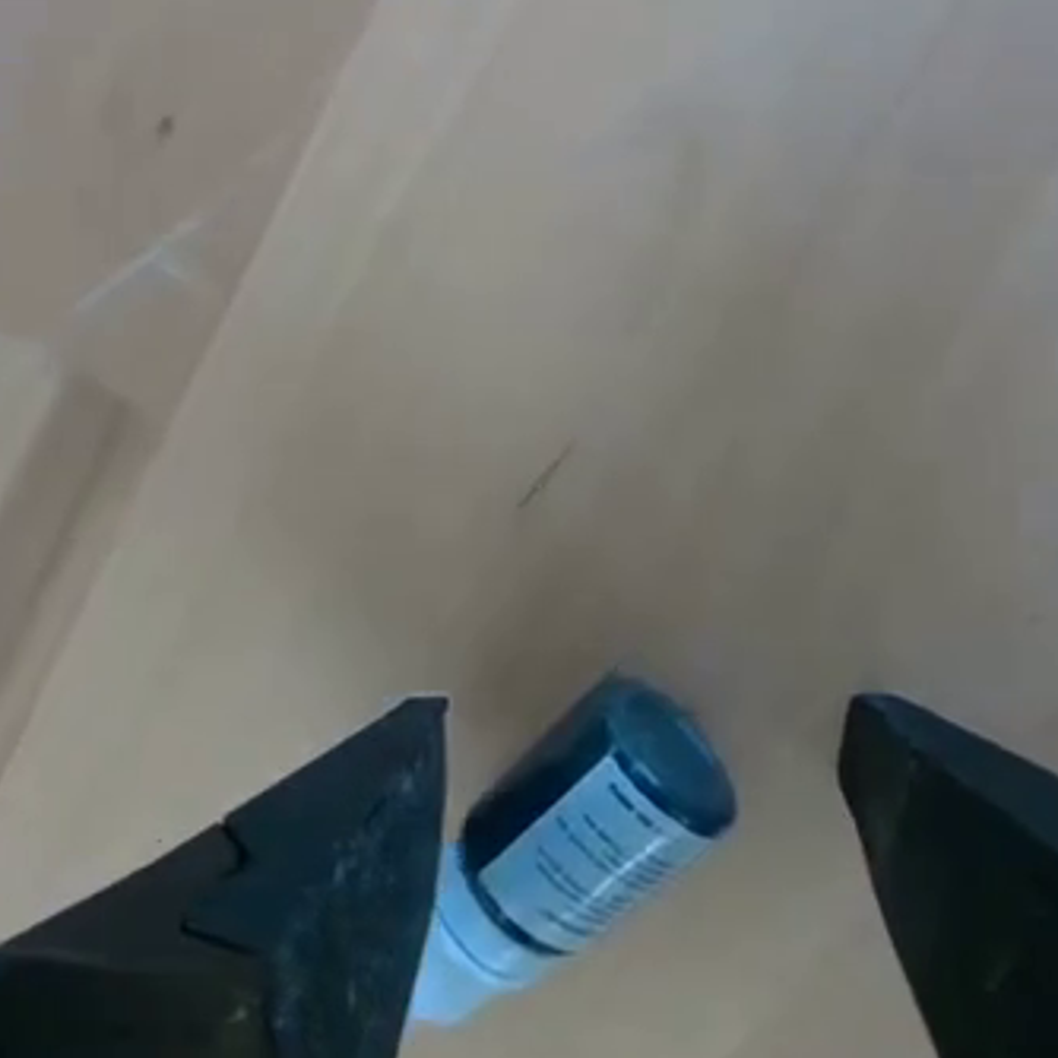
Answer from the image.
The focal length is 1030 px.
teleop here, will the printed white label fit between the pads at 2.7 centimetres open? Return a boolean.
True

Say the depth of the printed white label. Use cm.
I'd say 9.8 centimetres.

